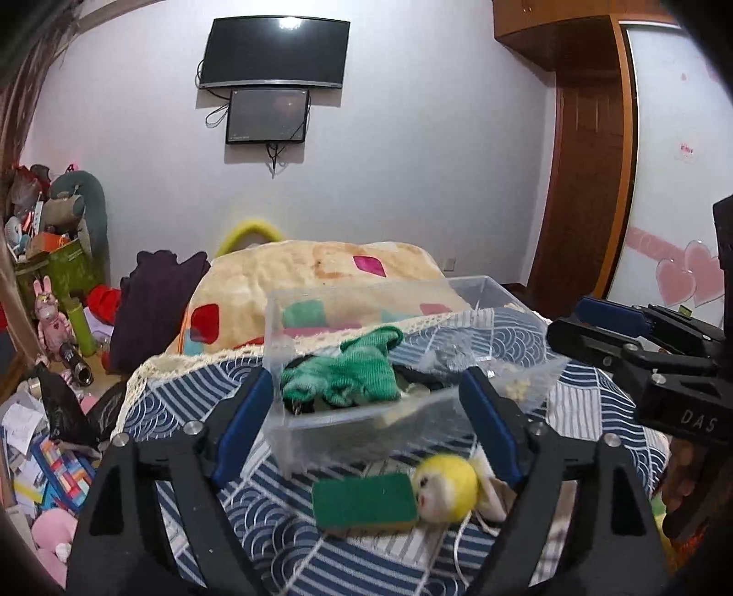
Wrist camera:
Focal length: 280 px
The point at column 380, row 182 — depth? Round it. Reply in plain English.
The point at column 380, row 182 sits about 151 cm away.
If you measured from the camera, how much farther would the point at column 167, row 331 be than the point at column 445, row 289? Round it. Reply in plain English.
Around 18 cm, I think.
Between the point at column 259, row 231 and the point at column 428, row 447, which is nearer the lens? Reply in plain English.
The point at column 428, row 447 is the nearer one.
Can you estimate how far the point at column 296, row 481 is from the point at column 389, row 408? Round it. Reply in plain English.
Around 10 cm.
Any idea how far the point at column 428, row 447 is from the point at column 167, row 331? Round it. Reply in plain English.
Somewhere around 58 cm.
